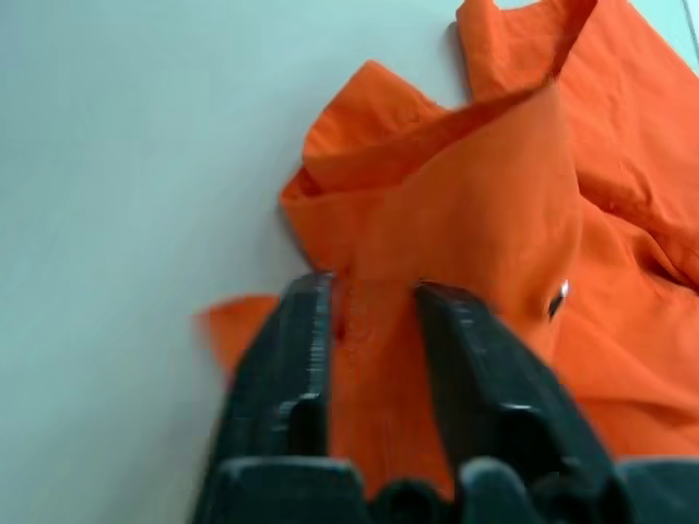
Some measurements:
the point at <487, 39> depth from viewpoint: 8.4 inches
camera-to-point at <475, 37> distance: 8.5 inches
the point at <435, 155> camera depth: 4.2 inches
the point at <552, 328> z distance from camera: 4.4 inches
